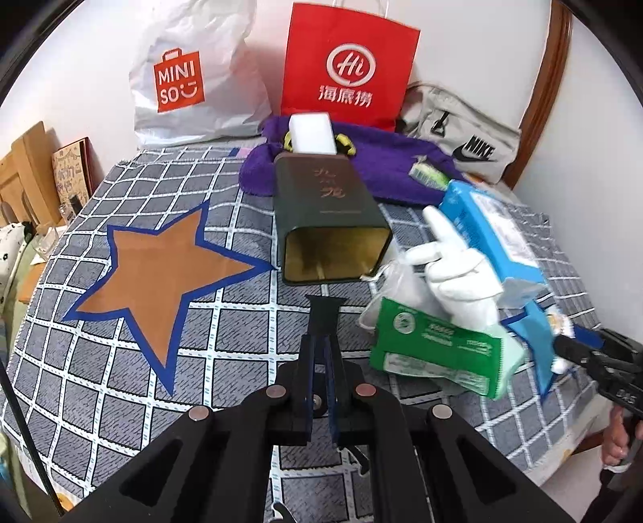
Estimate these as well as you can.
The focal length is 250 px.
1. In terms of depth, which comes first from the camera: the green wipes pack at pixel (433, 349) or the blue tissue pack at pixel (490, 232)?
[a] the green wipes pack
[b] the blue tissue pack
a
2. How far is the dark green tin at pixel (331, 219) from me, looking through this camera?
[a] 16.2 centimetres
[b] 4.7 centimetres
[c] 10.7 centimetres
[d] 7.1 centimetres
a
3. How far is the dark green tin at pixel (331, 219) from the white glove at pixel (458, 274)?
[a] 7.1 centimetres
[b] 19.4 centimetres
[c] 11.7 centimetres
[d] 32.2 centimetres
c
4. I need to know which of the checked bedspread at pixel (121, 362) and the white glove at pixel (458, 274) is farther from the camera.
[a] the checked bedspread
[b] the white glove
b
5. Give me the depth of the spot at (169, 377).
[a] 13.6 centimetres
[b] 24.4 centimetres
a
